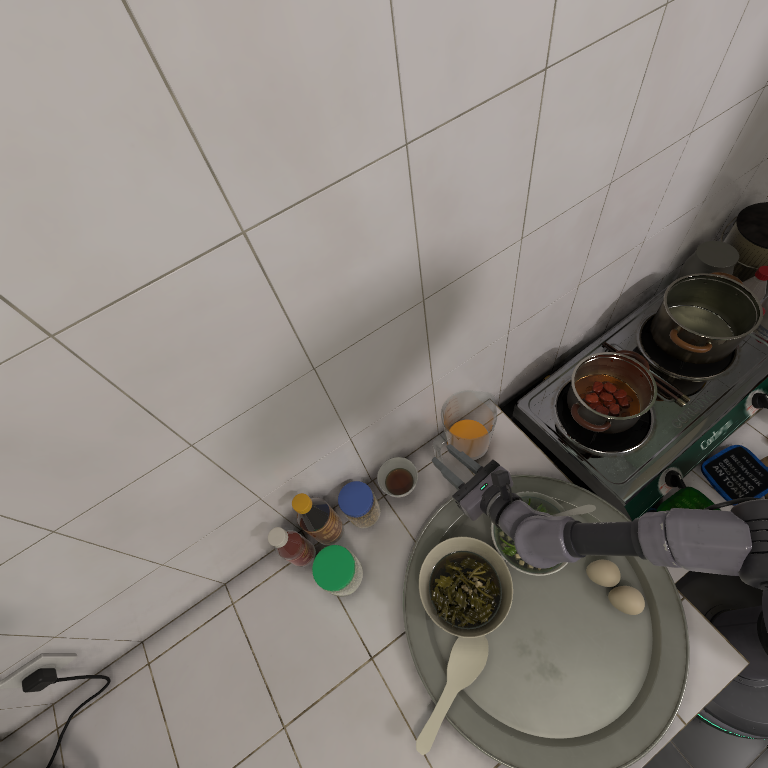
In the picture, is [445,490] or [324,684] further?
[445,490]

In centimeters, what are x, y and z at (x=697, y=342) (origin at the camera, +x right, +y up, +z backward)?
(72.5, 9.6, -102.8)

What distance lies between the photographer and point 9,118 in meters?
0.29

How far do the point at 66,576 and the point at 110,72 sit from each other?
26.52 inches

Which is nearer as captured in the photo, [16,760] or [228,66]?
[228,66]

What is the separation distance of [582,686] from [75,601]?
882 millimetres

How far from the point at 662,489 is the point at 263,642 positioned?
93.1 cm

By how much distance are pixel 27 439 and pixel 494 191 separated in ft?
2.08

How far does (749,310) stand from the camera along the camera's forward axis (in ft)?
3.46

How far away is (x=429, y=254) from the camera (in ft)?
2.05

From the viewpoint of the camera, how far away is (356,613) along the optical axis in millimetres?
922

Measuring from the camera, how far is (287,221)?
462 millimetres

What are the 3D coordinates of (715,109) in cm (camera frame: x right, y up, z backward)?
(59.2, 49.0, -79.3)

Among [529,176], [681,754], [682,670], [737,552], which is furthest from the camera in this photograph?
[681,754]

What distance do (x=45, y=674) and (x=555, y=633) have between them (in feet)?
3.02

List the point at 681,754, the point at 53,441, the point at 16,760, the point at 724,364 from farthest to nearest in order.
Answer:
1. the point at 681,754
2. the point at 724,364
3. the point at 16,760
4. the point at 53,441

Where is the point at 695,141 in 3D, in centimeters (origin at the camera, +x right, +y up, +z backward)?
(58.3, 45.4, -83.1)

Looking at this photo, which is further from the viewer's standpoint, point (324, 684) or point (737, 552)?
point (324, 684)

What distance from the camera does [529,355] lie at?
1.09m

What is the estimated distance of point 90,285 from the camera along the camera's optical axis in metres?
0.40

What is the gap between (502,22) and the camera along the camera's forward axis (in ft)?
1.46

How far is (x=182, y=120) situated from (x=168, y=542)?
656 millimetres

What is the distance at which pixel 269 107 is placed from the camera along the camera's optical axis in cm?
37.8
